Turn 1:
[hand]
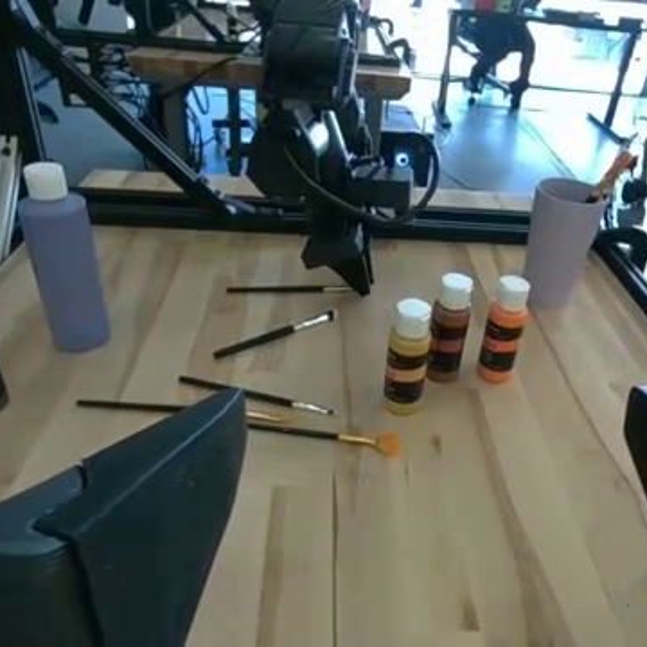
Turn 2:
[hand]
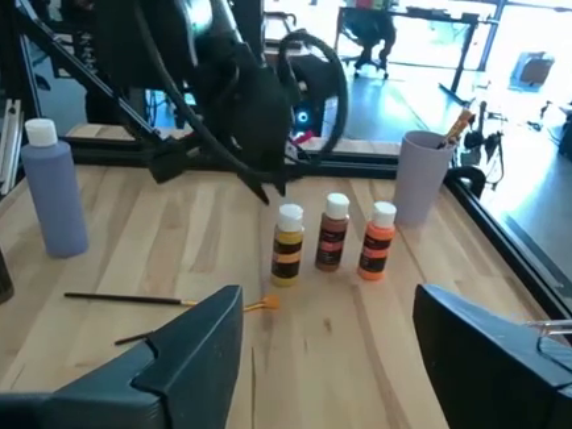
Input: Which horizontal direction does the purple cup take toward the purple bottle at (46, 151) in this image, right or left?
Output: Left
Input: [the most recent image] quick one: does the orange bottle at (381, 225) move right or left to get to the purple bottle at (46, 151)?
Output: Left
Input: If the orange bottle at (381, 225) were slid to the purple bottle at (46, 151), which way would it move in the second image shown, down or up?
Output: Up
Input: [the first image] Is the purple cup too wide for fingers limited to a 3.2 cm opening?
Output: Yes
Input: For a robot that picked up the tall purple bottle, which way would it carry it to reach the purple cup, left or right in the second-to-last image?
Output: Right
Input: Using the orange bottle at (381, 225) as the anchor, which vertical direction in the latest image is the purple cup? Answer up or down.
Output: Up
